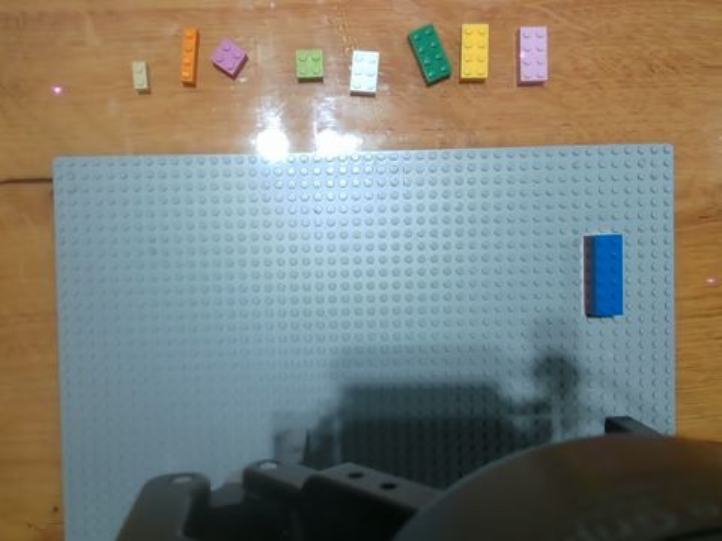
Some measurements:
Input: What's the z-distance of the spot at pixel (x=659, y=209) from the camera?
Output: 42.9 cm.
Input: What distance is there between the spot at pixel (x=69, y=42) and the spot at pixel (x=251, y=265)?
Output: 17.8 cm.
Input: What depth does the camera see the spot at pixel (x=251, y=265) at?
Output: 42.2 cm.
Input: Measure the spot at pixel (x=659, y=209) to the spot at pixel (x=361, y=212), straight line.
Output: 18.4 cm.
Input: Is the gap between the camera and the spot at pixel (x=69, y=42) smaller than 100 cm? Answer yes or no.
Output: Yes.
Input: Along the viewing direction, how far away is the spot at pixel (x=432, y=238)?
Output: 42.5 cm.
